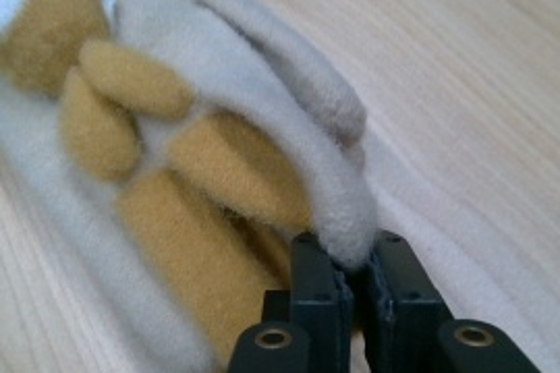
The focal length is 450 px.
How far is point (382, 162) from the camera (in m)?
0.151
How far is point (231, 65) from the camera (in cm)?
10.1
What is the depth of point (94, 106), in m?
0.092
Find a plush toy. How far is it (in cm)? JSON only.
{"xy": [208, 125], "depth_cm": 9.6}
